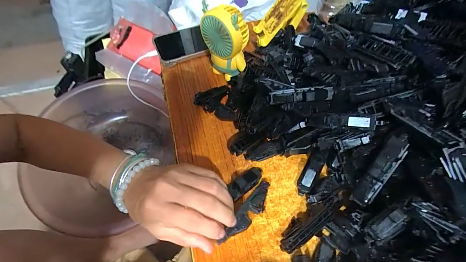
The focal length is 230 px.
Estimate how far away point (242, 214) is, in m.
0.23
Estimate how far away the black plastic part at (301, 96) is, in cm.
27.9
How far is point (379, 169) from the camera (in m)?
0.21
